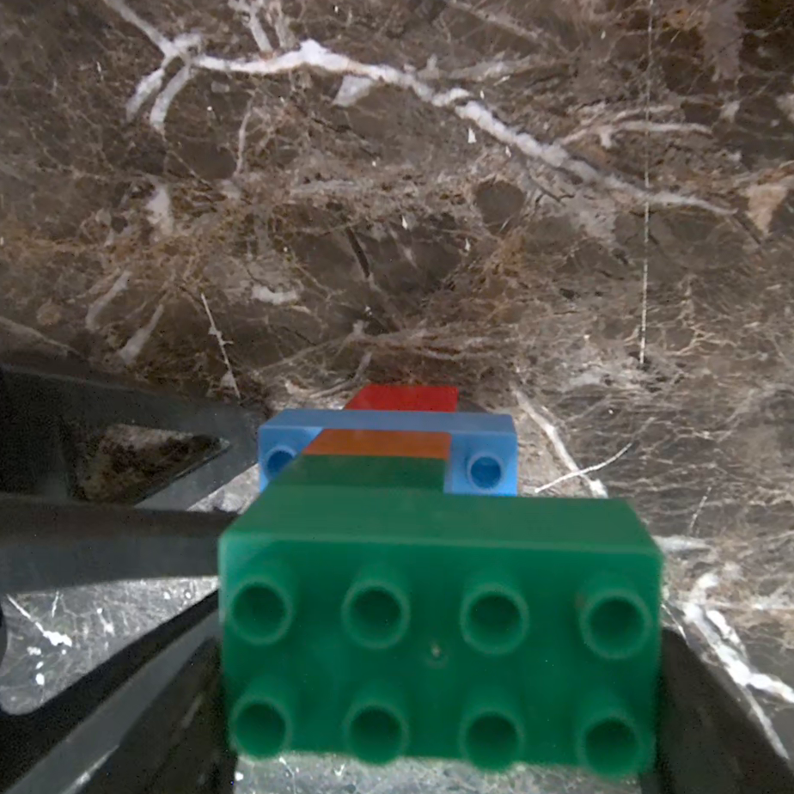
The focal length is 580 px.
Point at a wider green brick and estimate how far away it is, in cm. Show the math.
Pixel: (435, 624)
Opposite edges: (223, 615), (658, 638)
Apparent size = sqrt((658 - 223)^2 + (638 - 615)^2) = 436 px
True size: about 6.1 cm
Depth = focal length * true size / apparent size = 580 * 6.1 / 436 = 8.1 cm
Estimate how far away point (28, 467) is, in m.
0.17
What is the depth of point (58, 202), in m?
0.20
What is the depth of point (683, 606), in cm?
20.1
